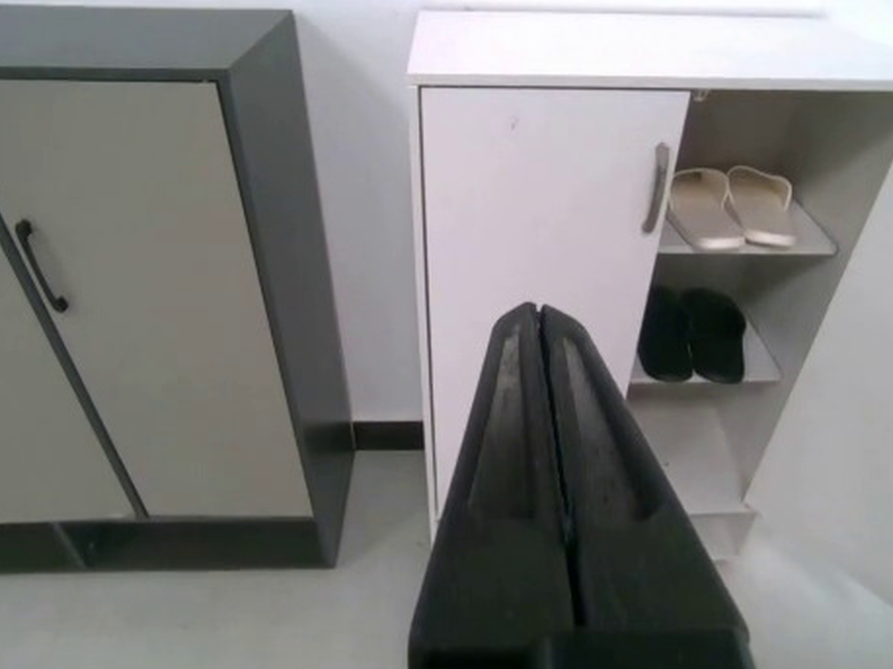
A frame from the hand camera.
(1) Set the gripper width for the black slipper at 716,318: how wide is it?
[a] 7 cm
[b] 4 cm
Solution: [a] 7 cm
(2) how far away is the dark baseboard at 379,433 from the black slipper at 716,318
[a] 178 cm
[b] 60 cm
[c] 35 cm
[d] 104 cm
Solution: [b] 60 cm
